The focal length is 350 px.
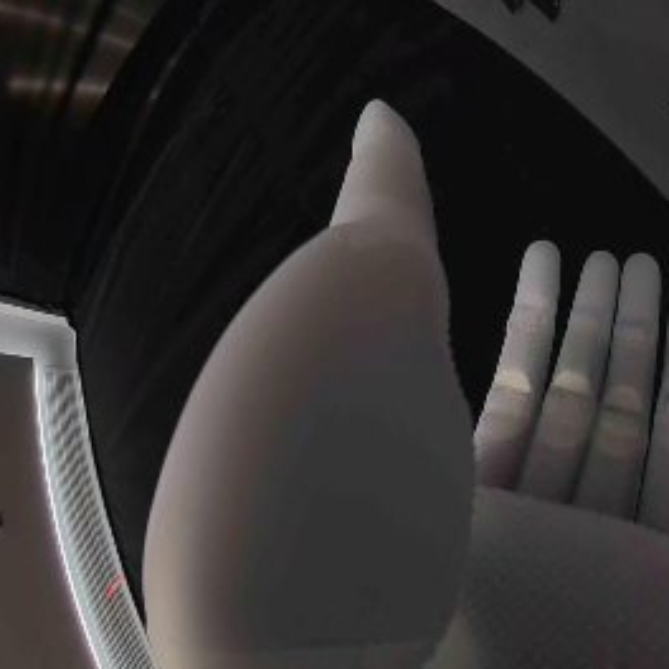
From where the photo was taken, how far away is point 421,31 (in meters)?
0.714

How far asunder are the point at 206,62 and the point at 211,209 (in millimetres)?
575

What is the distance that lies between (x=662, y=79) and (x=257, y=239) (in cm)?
90.7

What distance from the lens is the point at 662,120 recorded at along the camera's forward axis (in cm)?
13.2

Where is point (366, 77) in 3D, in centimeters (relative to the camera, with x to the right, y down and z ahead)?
(5.5, -52.9, 79.1)

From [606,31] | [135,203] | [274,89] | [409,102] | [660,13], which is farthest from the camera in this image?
[135,203]

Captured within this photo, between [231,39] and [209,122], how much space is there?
0.297 meters

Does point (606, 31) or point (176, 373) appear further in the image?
point (176, 373)

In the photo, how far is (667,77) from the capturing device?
4.30 inches

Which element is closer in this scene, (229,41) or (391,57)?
(391,57)

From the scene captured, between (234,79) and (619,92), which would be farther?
(234,79)

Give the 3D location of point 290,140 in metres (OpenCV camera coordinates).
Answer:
(-0.138, -0.421, 0.901)

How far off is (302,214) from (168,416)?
0.681 metres

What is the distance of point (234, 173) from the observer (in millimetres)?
1007

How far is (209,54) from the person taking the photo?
1.192m

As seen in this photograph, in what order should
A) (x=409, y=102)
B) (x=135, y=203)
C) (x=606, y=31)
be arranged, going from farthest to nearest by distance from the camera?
1. (x=135, y=203)
2. (x=409, y=102)
3. (x=606, y=31)

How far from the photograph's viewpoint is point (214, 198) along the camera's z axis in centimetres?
104.5

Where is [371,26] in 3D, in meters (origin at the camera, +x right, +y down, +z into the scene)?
(0.061, -0.677, 0.802)

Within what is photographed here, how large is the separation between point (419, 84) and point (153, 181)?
1.091 meters

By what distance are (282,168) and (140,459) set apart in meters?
0.937

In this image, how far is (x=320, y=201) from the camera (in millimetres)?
826

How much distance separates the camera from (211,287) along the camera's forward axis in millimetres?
1008

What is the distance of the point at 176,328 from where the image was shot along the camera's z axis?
108.6 cm
